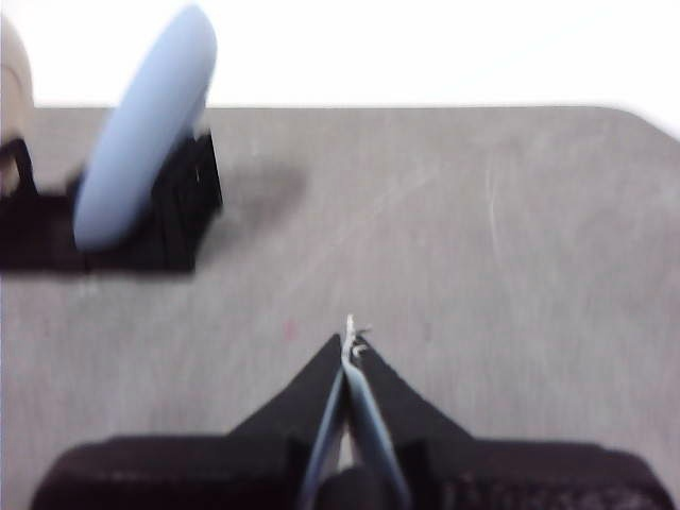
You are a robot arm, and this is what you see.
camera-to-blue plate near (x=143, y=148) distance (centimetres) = 28.2
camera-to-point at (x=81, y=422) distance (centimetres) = 25.5
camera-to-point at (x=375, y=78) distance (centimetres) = 71.2
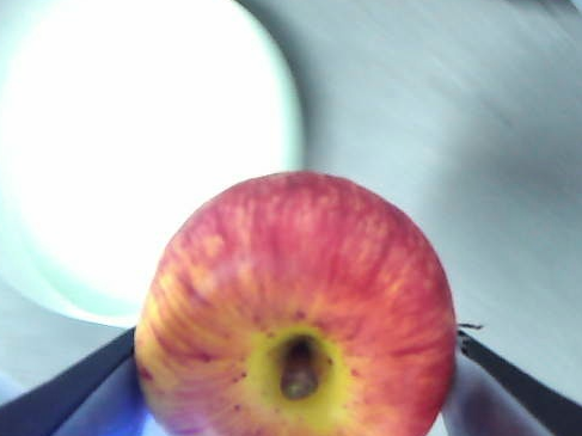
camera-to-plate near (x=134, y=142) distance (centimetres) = 33.1
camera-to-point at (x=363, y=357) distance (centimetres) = 10.9
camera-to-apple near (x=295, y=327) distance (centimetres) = 10.7
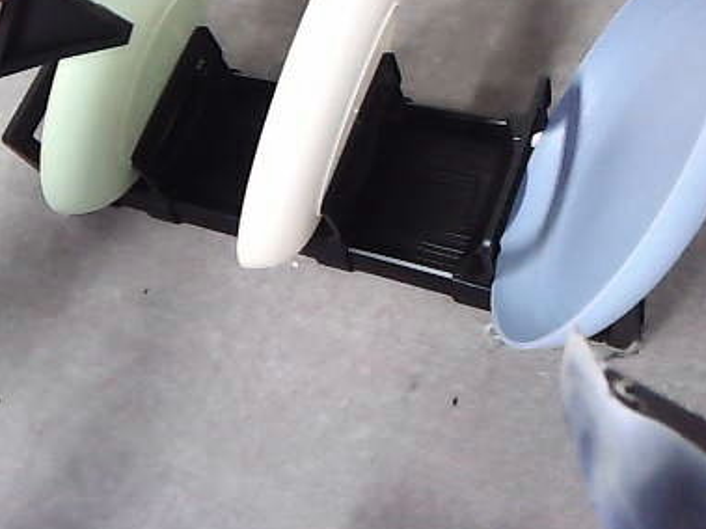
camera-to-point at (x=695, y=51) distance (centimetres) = 39.0
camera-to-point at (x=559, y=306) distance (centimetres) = 38.0
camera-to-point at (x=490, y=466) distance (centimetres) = 45.3
